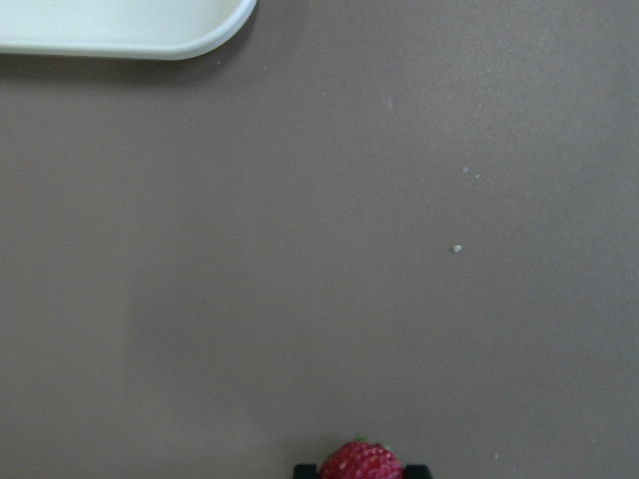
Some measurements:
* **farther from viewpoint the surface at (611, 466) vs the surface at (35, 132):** surface at (35, 132)
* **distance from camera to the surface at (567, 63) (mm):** 175
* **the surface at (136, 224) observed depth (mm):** 190
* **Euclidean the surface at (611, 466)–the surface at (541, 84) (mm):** 141
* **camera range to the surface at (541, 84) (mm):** 176
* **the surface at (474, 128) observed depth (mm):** 178
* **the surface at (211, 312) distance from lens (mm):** 182
